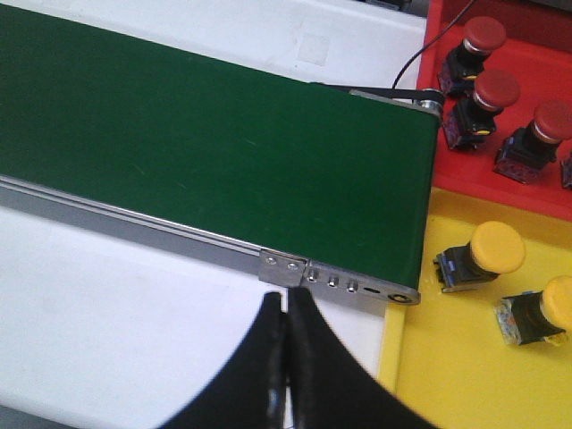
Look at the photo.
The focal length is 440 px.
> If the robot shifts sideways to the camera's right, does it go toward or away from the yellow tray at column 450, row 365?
toward
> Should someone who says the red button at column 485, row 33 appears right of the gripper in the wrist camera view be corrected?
no
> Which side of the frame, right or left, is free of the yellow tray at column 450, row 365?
left
